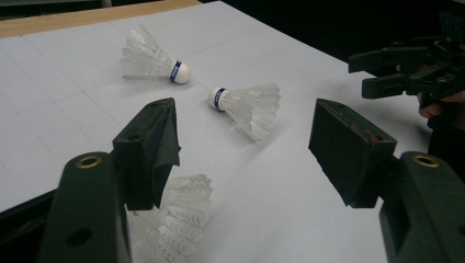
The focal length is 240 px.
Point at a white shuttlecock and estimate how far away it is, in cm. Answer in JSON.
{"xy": [249, 104], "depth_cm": 23.4}
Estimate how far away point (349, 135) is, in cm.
8.4
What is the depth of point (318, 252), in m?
0.187
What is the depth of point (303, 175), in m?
0.241
